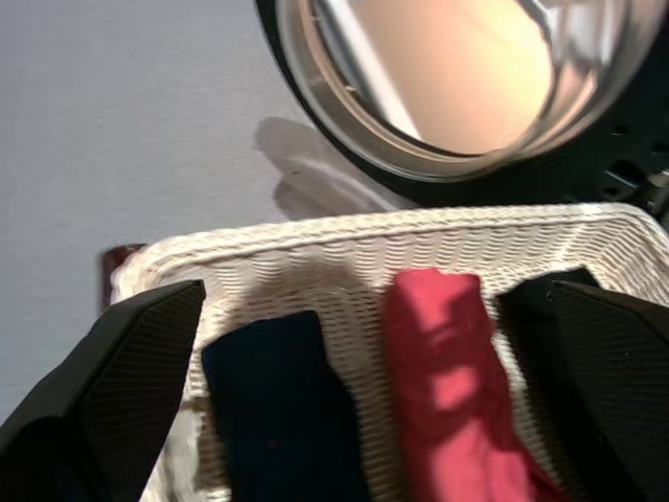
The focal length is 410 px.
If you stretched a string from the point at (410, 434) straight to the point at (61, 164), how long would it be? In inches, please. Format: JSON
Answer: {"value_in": 30.4}
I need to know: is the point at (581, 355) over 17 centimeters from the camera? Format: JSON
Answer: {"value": false}
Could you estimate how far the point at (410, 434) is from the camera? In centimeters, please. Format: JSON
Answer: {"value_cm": 26.3}
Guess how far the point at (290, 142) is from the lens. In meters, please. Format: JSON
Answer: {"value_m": 0.821}
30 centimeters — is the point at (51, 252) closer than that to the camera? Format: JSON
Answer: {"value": false}
